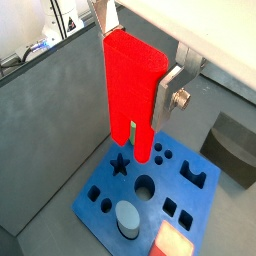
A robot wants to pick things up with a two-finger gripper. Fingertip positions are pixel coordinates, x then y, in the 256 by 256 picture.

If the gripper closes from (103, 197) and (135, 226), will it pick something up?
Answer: No

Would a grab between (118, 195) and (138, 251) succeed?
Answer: Yes

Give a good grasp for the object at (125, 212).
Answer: [[117, 236], [137, 207]]

